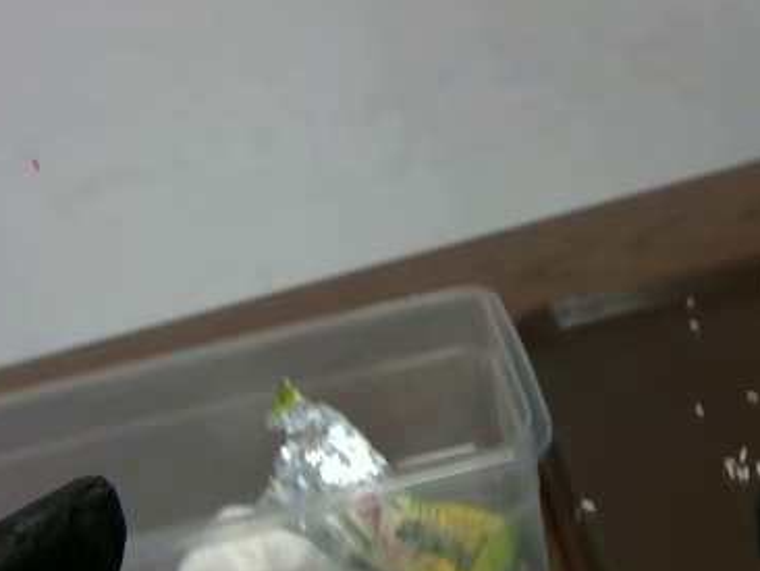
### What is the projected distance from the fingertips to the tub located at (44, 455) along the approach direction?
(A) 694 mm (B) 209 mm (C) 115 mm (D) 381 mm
(B) 209 mm

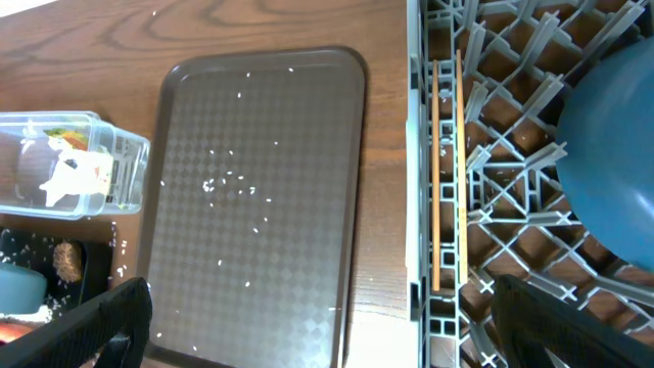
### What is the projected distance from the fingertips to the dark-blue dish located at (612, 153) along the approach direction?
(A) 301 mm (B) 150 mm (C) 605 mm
(B) 150 mm

